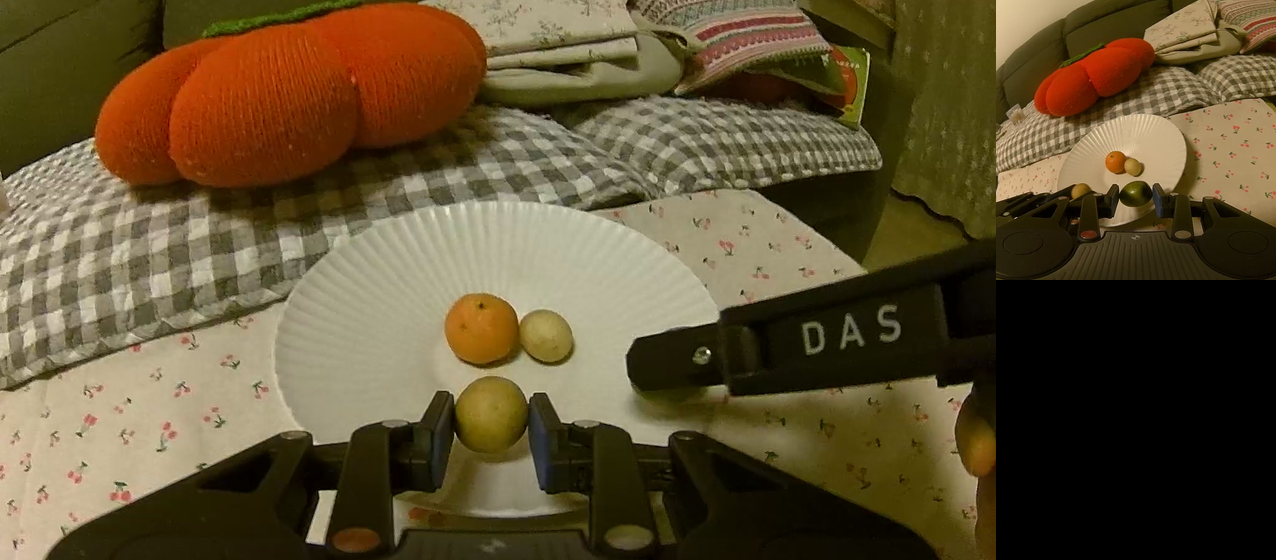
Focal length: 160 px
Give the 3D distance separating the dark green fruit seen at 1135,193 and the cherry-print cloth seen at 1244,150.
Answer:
A straight line from the dark green fruit seen at 1135,193 to the cherry-print cloth seen at 1244,150 would be 18.5cm long.
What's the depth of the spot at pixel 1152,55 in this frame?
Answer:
The spot at pixel 1152,55 appears at a camera distance of 37.3cm.
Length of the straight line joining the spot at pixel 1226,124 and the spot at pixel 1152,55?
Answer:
distance from the spot at pixel 1226,124 to the spot at pixel 1152,55 is roughly 25.4cm
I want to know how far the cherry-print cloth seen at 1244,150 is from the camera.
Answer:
The z-distance from the camera to the cherry-print cloth seen at 1244,150 is 20.5cm.
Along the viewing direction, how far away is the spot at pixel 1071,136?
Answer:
The estimated depth of the spot at pixel 1071,136 from the camera is 35.6cm.
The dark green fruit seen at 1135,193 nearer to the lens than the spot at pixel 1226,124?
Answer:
Yes.
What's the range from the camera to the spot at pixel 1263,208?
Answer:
In this image, the depth of the spot at pixel 1263,208 is roughly 13.7cm.
